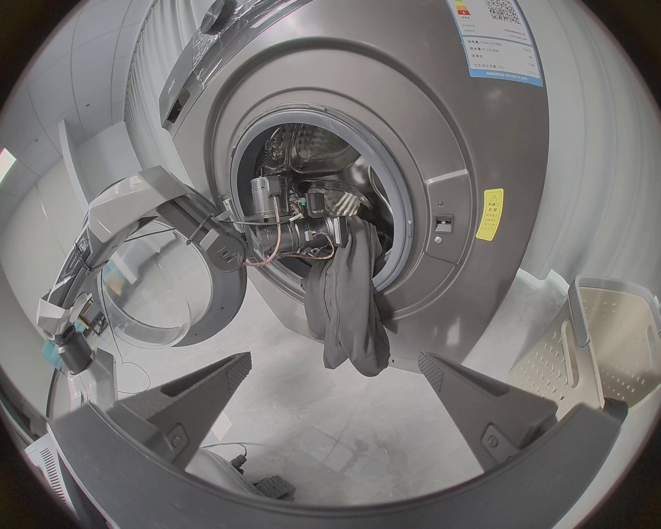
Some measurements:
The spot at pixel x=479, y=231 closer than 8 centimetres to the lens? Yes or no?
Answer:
No.
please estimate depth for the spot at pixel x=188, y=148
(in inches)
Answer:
The spot at pixel x=188, y=148 sits about 10.5 inches away.
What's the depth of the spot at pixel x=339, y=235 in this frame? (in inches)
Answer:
Around 10.4 inches.
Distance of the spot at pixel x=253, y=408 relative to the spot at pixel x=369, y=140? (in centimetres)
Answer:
Roughly 74.0 centimetres in a straight line.
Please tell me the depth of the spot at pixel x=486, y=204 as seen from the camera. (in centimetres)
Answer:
13.1 centimetres or so.
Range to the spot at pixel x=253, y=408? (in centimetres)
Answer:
Estimated at 46.4 centimetres.
